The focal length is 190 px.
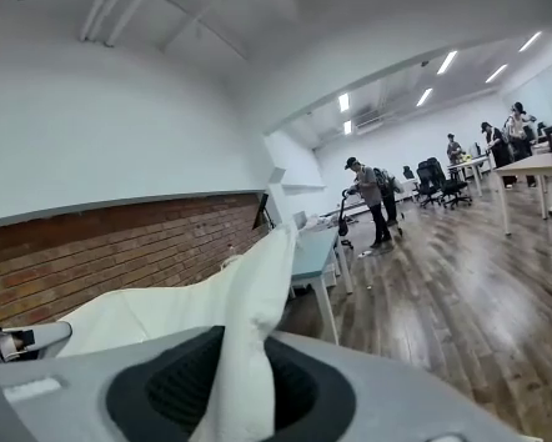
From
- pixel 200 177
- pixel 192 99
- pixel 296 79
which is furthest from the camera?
pixel 296 79

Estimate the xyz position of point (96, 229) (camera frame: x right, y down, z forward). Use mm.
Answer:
(-889, 26, 683)

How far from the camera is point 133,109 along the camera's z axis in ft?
3.05

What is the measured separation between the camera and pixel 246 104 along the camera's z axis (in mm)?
2226

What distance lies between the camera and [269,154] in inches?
87.27

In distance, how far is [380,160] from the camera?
488.1 centimetres

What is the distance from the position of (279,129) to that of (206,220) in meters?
1.57

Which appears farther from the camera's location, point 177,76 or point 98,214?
point 177,76

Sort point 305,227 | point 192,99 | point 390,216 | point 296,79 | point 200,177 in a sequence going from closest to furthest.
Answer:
point 200,177 → point 192,99 → point 296,79 → point 305,227 → point 390,216

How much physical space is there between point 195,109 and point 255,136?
0.85 meters

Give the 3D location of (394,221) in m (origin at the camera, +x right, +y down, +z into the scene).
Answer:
(2.645, -0.016, 4.091)

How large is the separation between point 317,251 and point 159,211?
43.93 inches

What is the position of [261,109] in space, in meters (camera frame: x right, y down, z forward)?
(-0.129, -1.372, 2.172)

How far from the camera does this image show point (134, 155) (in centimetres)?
87.3

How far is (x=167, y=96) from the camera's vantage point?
1.26 m

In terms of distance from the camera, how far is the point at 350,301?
1882 millimetres

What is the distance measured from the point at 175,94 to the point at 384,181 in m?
4.10

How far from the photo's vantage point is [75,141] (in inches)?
22.39

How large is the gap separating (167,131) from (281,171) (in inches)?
61.05

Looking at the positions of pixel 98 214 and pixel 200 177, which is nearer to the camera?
pixel 98 214

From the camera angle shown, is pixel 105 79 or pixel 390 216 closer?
pixel 105 79

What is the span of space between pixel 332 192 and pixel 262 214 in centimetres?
408.1

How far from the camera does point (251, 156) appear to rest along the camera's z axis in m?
2.28
